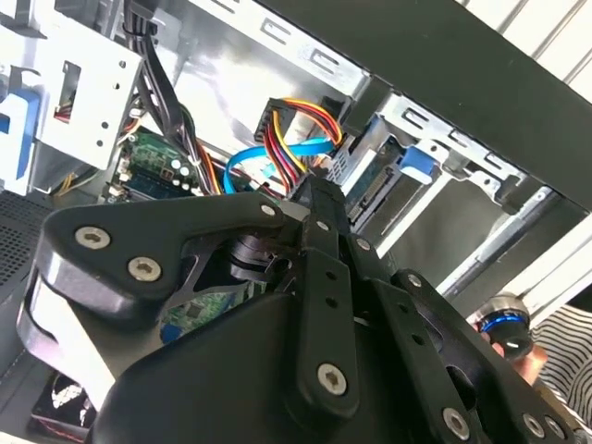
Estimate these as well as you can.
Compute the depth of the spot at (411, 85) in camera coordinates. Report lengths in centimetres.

14.7 cm

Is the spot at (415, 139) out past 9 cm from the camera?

Yes

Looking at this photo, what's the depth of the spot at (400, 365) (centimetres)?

7.8 cm

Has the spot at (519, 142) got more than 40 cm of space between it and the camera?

No

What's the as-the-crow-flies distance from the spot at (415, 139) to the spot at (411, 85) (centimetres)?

3.7 cm

